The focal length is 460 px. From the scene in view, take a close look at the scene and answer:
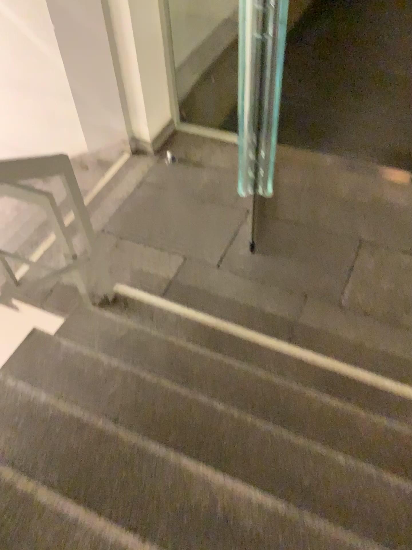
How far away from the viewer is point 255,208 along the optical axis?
303cm

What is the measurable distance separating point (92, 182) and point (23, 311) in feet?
3.65

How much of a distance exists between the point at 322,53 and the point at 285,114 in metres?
1.23

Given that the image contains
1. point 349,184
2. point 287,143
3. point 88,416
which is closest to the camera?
point 88,416

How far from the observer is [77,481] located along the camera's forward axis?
4.85 ft

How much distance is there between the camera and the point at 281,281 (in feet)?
9.18

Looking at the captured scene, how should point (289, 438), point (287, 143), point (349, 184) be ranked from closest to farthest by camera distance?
point (289, 438) < point (349, 184) < point (287, 143)

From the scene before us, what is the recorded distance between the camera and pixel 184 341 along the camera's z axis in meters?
2.26

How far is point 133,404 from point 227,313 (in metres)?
0.97

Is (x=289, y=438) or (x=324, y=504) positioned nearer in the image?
(x=324, y=504)

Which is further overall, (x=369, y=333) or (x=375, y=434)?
(x=369, y=333)

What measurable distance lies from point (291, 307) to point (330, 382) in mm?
613

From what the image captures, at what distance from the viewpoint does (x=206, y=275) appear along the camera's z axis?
286cm

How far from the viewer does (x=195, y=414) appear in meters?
1.77

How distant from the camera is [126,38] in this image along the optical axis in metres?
3.07

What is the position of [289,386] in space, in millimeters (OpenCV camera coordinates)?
(383, 531, 2078)

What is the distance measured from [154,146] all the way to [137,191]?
1.77ft

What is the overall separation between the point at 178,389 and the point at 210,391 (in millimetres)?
201

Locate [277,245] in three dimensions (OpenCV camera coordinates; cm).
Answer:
(47, -16, 299)

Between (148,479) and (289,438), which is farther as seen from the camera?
(289,438)

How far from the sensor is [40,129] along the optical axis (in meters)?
4.11

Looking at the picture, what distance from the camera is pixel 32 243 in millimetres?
3512

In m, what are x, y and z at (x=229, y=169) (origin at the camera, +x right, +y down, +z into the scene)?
(0.19, -0.76, 3.53)
